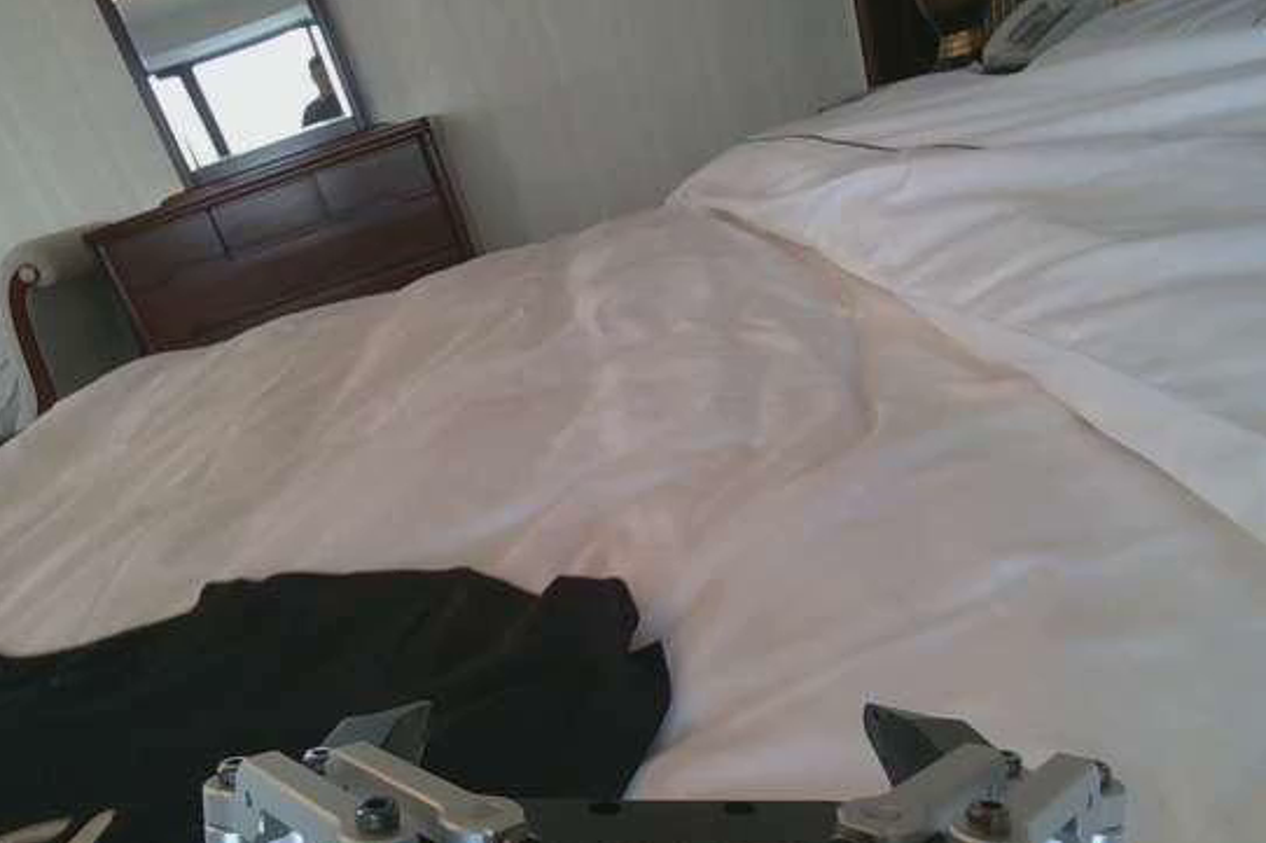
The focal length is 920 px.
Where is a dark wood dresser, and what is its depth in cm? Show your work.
Location: (349, 218)
Edge pixels: (121, 298), (452, 184)
Size in pixels = √((452 − 121)² + (298 − 184)²) = 350 px
True size ≈ 116.0 cm
Distance from the camera = focal length × true size / size in pixels = 920 × 116.0 / 350 = 304.9 cm
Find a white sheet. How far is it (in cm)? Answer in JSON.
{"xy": [846, 510], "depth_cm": 45.1}
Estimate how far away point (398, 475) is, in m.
0.696
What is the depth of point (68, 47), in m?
3.092
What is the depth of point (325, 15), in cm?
310.8
